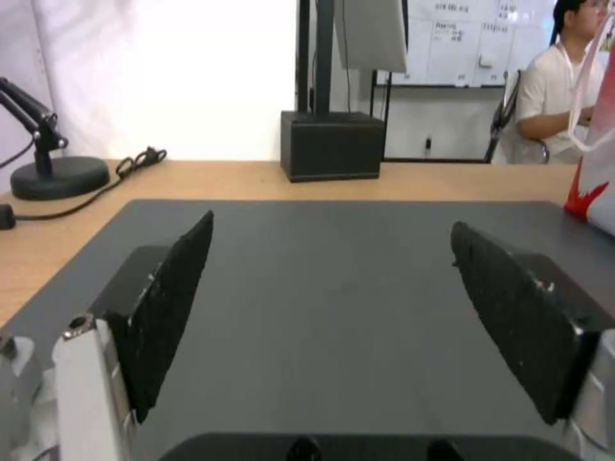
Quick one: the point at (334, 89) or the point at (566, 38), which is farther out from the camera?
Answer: point at (334, 89)
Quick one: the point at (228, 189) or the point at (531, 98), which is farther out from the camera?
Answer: point at (531, 98)
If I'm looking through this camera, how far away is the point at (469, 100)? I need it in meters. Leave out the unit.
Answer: 3.03
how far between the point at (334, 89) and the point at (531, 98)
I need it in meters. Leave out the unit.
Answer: 1.58
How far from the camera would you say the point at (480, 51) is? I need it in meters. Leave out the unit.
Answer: 2.74
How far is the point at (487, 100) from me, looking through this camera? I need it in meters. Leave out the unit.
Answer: 3.05
